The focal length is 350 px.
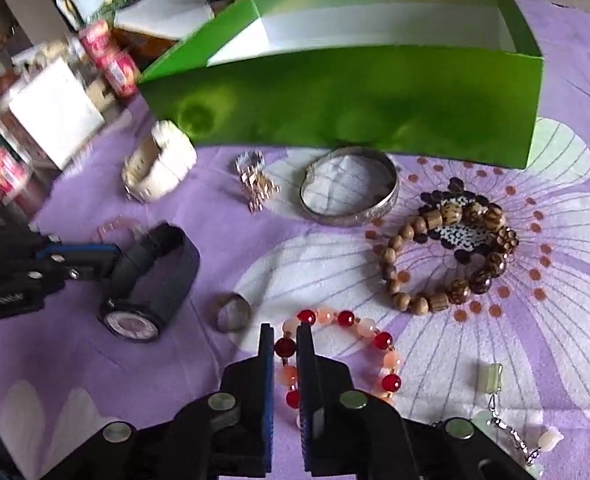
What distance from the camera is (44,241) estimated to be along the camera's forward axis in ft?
0.60

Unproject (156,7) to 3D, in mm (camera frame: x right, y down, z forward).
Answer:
(-219, -374, 428)

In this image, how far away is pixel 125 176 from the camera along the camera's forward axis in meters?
0.25

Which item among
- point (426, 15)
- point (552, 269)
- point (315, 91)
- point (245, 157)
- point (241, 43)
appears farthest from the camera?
point (241, 43)

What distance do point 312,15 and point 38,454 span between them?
18.39 inches

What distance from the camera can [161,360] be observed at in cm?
16.5

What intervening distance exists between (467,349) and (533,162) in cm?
12.6

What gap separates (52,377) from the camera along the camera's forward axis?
0.18 meters

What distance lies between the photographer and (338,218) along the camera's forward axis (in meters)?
0.18

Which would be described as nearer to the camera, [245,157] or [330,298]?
[330,298]

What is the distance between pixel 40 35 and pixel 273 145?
3.92m

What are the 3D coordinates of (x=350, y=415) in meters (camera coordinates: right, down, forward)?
(0.013, 0.039, 0.069)

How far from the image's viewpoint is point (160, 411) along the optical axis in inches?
5.79

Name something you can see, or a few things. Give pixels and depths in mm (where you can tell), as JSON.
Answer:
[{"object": "green box", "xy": [348, 106], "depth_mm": 187}, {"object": "red-and-peach bracelet", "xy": [348, 353]}, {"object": "plain ring", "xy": [234, 311]}, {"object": "silver bangle", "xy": [351, 196]}]

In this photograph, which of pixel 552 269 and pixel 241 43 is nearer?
pixel 552 269

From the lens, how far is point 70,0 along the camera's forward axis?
38.9cm

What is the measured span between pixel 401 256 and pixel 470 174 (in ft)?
0.23

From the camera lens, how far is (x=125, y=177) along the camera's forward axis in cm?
24.9
